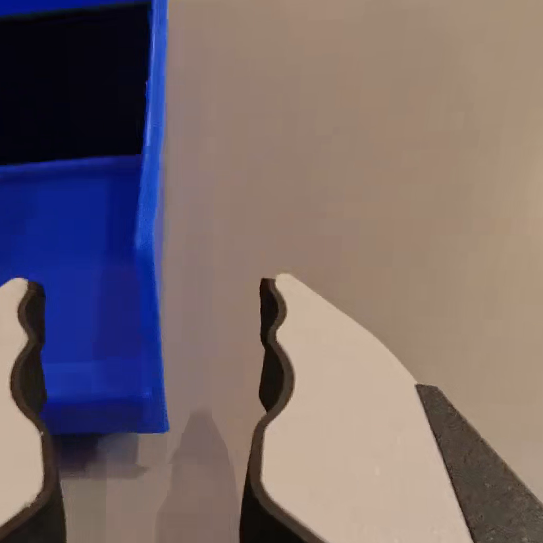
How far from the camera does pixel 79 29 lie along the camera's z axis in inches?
8.01

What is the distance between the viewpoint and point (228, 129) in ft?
0.936

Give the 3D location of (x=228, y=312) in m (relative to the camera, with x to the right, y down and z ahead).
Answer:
(-0.020, 0.017, 0.219)

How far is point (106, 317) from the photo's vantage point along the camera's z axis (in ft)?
0.695

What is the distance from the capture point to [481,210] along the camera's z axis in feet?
0.845

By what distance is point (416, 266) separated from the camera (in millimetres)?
238

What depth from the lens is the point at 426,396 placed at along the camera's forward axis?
0.095 meters

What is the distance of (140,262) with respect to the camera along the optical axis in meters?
0.124

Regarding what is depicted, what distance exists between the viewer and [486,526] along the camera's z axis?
0.238 feet

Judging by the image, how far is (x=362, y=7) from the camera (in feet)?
1.141
